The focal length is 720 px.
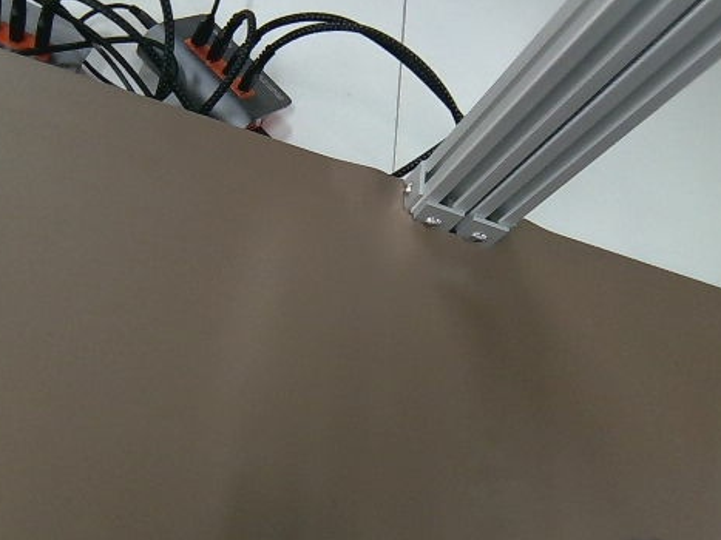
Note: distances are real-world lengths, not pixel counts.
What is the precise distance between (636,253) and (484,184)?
1.004 feet

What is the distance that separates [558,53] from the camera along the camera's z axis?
0.343 m

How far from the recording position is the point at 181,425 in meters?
0.338

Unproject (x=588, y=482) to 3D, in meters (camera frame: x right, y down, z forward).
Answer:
(0.136, 0.126, 0.426)

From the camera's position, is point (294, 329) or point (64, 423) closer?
point (64, 423)

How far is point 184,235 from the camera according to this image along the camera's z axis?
385mm

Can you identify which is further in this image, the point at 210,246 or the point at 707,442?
the point at 707,442

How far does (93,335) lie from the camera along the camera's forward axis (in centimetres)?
34.0

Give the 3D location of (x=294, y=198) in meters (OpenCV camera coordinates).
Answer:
(-0.039, -0.042, 0.426)

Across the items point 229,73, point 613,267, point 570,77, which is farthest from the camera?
point 613,267

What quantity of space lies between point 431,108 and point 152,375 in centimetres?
38.6

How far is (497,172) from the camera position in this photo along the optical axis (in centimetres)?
41.4

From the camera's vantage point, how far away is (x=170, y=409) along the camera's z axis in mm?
339

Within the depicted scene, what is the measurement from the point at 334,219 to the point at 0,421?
211mm

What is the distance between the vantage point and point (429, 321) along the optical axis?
429 mm

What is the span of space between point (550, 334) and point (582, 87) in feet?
0.566

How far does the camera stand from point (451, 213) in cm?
44.4

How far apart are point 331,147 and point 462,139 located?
16.4 cm

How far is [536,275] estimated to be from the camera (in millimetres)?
484

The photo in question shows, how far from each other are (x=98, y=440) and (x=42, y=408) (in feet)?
0.093

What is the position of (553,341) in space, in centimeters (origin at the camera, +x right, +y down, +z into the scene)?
(12.4, 4.6, 46.4)

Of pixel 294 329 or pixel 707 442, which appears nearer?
pixel 294 329

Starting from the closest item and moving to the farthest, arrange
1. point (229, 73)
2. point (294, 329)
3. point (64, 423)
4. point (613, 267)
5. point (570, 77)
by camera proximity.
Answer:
point (64, 423) → point (570, 77) → point (294, 329) → point (229, 73) → point (613, 267)
